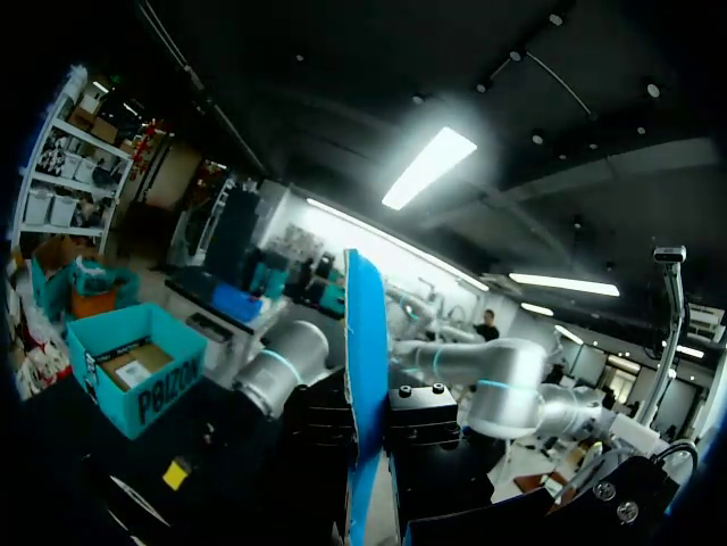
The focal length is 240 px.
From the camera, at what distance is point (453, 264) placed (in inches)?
199.50

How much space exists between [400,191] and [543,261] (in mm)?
3016

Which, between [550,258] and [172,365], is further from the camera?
[550,258]

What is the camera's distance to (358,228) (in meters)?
5.058

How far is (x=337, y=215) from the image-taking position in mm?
5002

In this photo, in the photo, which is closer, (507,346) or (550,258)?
(507,346)

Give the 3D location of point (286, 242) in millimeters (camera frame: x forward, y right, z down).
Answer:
(4882, -1789, -790)

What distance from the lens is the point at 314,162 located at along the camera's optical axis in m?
4.364

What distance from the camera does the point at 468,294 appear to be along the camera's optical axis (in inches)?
213.86

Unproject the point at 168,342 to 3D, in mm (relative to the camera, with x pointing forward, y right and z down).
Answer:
(560, -663, 207)

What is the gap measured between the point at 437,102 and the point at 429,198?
1945 mm

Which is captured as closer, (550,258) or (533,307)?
(550,258)

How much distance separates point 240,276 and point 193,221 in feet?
10.485

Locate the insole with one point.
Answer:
(366, 386)

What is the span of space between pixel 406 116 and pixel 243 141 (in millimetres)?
3265

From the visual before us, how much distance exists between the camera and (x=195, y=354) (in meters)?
0.574

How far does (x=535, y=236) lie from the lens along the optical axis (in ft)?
10.123

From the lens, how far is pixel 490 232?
3866mm
